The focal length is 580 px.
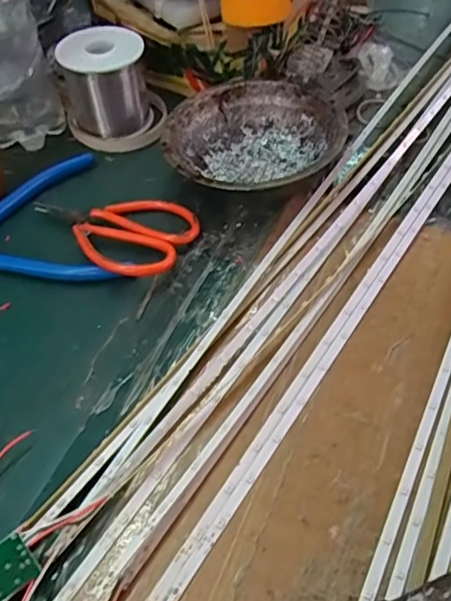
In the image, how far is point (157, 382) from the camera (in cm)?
32.4

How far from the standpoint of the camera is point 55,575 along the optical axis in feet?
0.861

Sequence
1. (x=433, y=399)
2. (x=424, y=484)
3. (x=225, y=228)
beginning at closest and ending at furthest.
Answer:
(x=424, y=484), (x=433, y=399), (x=225, y=228)

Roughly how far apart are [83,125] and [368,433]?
13.15 inches

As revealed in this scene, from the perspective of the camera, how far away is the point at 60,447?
30.1cm

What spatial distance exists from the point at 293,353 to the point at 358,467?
7.2cm

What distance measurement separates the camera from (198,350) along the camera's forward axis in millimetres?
324

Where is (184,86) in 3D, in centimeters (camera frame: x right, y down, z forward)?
(-3.7, -18.9, 51.6)

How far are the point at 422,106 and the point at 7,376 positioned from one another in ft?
1.248

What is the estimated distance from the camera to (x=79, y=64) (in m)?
0.437

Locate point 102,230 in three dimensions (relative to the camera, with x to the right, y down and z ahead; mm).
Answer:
(-83, -47, 394)

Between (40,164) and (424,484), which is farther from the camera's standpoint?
(40,164)

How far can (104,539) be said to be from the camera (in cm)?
26.4

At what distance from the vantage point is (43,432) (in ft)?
1.006

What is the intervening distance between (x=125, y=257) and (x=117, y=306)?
3.7 cm

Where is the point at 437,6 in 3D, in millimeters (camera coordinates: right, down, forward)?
(246, -341, 671)

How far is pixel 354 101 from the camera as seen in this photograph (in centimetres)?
49.4

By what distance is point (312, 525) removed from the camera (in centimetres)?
26.6

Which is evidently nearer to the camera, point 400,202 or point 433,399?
point 433,399

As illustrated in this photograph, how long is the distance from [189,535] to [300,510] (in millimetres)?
52

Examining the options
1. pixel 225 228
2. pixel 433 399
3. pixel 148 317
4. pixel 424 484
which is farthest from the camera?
pixel 225 228

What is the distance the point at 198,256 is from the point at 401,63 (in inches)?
11.85
